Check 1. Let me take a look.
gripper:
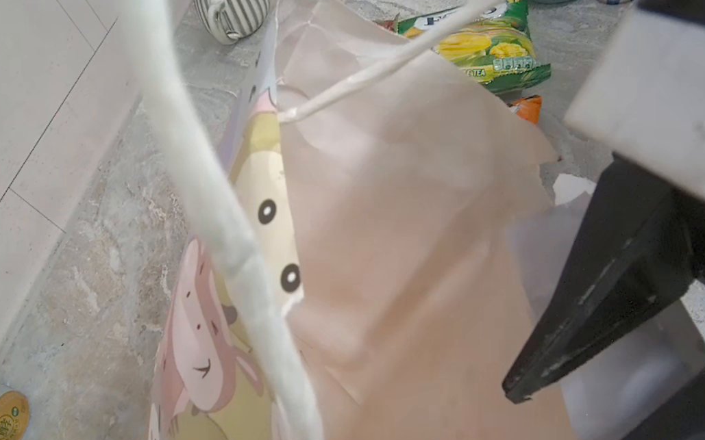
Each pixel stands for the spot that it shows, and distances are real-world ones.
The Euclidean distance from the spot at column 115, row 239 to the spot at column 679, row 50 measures 20 inches.
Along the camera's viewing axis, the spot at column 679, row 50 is 4 inches out.
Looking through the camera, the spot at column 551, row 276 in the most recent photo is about 8 inches away.
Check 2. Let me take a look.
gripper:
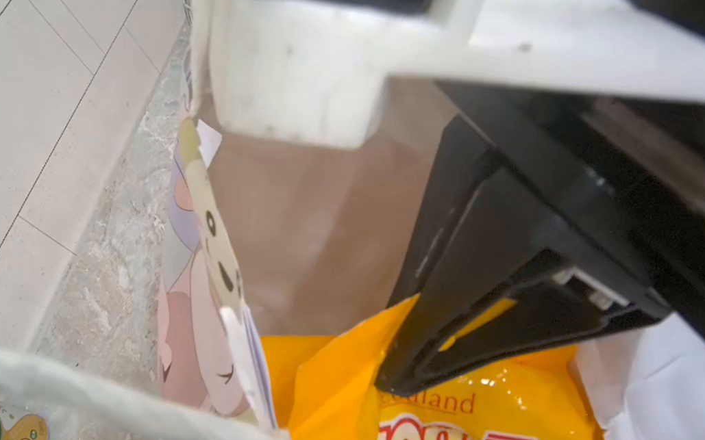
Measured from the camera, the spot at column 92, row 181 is 23 inches away.
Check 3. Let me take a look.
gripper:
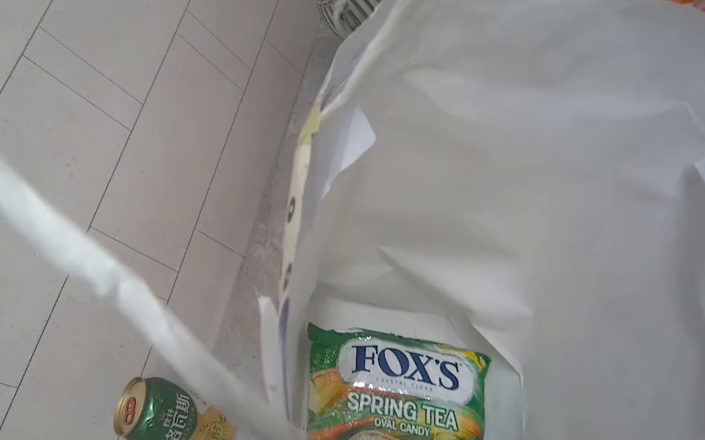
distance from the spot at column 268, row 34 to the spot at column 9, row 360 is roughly 22 inches
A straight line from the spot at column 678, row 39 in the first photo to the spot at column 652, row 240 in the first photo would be 3 inches long.
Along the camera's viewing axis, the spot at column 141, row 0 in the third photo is 22 inches out.
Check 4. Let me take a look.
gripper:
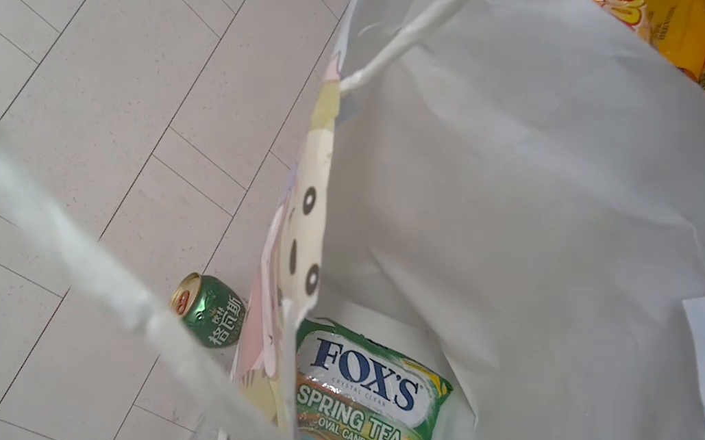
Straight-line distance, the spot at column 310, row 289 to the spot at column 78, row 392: 18 inches.
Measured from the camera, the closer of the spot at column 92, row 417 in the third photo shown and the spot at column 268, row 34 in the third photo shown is the spot at column 92, row 417 in the third photo shown.
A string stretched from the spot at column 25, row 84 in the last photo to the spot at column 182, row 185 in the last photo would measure 7 inches.
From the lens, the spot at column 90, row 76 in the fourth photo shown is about 18 inches away.
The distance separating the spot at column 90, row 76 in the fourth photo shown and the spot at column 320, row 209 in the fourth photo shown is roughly 18 inches.
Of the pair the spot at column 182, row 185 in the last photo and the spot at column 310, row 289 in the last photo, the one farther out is the spot at column 182, row 185 in the last photo.
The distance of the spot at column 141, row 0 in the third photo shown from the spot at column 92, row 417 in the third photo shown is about 19 inches.
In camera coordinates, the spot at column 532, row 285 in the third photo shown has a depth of 10 inches.
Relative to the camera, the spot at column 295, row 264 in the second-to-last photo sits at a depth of 5 inches.
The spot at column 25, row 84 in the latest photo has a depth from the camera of 16 inches.
